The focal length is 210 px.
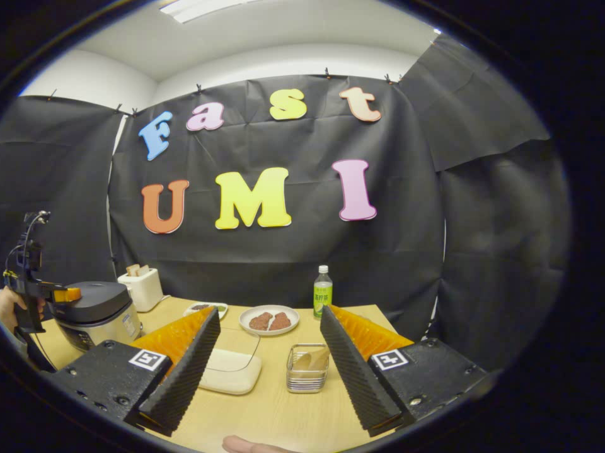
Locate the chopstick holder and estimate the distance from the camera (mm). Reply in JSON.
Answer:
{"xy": [307, 376], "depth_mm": 252}

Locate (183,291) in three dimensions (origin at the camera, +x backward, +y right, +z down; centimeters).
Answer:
(-80.8, -56.7, 36.5)

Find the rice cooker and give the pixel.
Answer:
[99, 314]

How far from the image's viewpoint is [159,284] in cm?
67.2

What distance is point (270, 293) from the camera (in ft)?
2.722

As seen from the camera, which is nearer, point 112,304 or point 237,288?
point 112,304

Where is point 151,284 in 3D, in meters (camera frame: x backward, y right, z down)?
(-0.603, -0.589, 0.263)

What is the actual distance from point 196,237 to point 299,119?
0.811m

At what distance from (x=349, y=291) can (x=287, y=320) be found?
366mm

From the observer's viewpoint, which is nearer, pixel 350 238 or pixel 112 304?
pixel 112 304

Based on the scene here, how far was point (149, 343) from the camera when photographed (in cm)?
6.6

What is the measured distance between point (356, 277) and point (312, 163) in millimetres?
590

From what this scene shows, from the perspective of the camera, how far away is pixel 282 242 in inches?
33.07

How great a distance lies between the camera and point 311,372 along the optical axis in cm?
25.0

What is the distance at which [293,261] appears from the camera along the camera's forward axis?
0.828 metres

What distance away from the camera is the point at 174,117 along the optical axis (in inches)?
32.75

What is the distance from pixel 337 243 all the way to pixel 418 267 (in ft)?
1.378

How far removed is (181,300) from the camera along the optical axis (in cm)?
69.3

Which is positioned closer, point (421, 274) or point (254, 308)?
point (254, 308)
